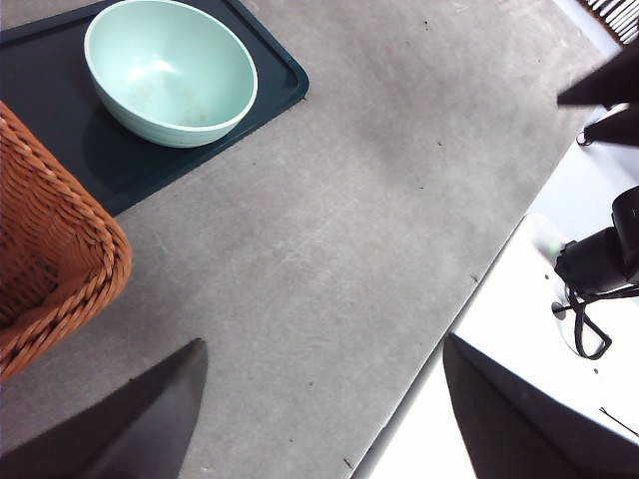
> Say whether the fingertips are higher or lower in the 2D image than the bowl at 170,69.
Lower.
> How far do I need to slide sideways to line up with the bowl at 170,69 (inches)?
Left 5.3 in.
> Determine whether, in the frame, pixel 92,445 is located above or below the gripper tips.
Below.
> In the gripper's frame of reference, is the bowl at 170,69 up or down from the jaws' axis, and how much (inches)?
Up 2.8 in.
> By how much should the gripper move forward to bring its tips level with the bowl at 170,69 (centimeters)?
Around 31.2 cm.
